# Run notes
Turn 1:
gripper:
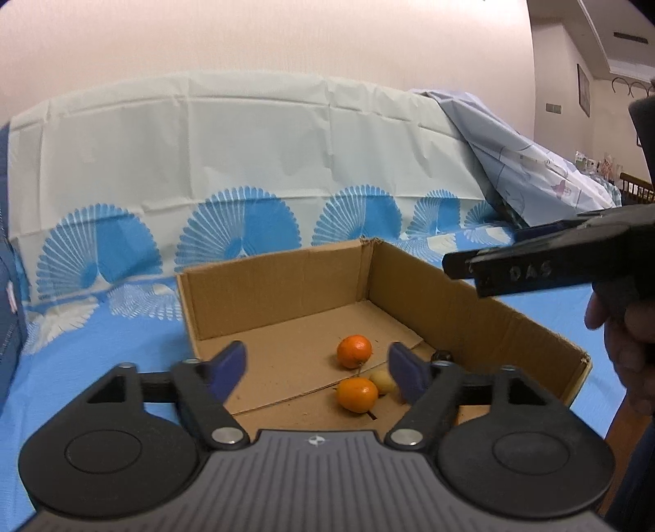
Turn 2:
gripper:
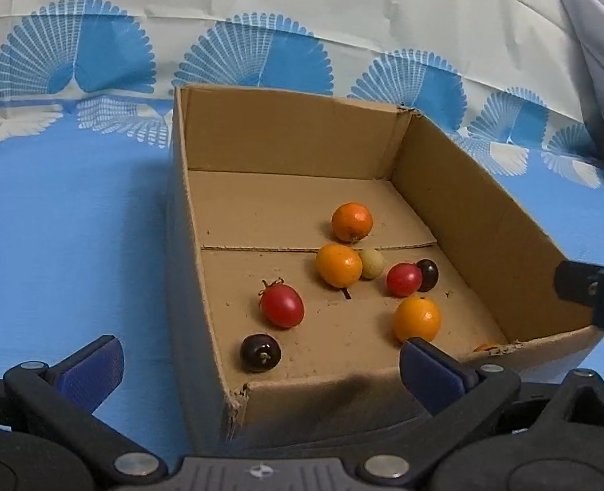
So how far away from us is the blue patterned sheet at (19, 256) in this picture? roughly 34.2cm
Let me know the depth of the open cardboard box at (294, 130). roughly 46.8cm
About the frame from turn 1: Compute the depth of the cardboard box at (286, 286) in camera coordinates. roughly 40.5cm
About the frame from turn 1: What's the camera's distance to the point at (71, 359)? roughly 32.8cm
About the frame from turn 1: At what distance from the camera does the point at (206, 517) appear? roughly 3.6cm
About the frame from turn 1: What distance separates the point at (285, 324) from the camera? roughly 42.2cm
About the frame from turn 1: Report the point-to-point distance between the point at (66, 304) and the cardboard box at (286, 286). roughly 44.8cm
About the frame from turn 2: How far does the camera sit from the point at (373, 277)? roughly 38.5cm
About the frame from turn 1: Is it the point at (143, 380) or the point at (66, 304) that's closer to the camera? the point at (143, 380)
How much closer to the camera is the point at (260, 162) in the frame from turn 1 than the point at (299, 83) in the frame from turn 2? 9.3cm
